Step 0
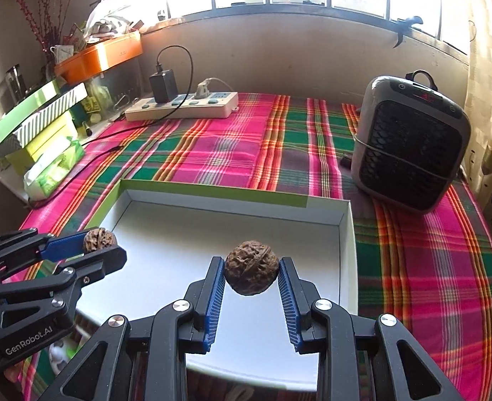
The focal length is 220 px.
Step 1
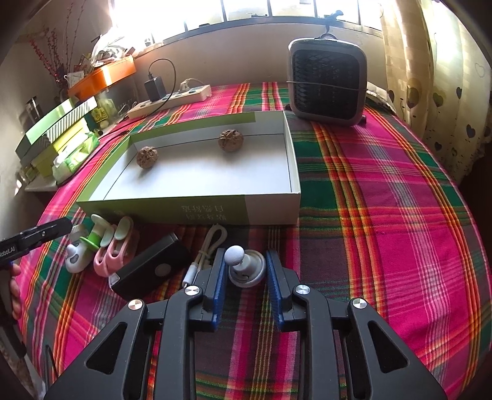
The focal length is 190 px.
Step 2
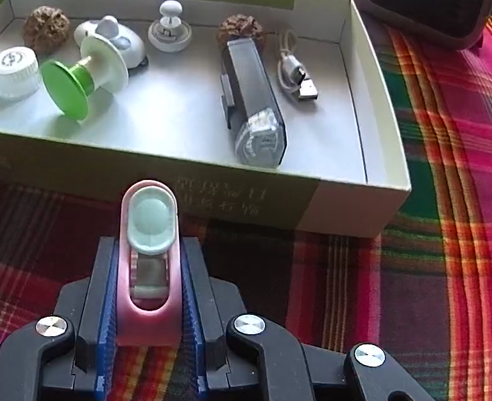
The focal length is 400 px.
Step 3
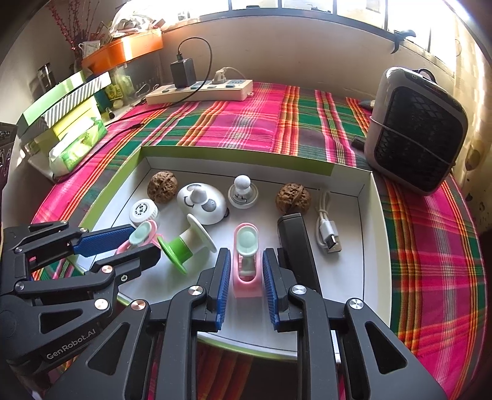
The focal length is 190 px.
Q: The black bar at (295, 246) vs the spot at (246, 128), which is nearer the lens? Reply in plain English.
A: The black bar at (295, 246), I think.
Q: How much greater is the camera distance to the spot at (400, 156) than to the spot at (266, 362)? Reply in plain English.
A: by 5.5 cm
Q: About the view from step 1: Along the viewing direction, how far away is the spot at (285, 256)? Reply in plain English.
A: I'd say 13.2 cm.
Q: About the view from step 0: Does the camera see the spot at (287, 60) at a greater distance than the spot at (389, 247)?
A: yes
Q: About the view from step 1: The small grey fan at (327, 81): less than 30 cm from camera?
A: yes
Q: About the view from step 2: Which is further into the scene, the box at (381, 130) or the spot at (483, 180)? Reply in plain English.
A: The spot at (483, 180) is more distant.
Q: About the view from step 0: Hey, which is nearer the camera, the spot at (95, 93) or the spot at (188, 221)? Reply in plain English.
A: The spot at (188, 221), by the look of it.
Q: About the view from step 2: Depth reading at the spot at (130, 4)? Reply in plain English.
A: I'd say 22.4 cm.
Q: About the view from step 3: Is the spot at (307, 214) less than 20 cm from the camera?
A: yes
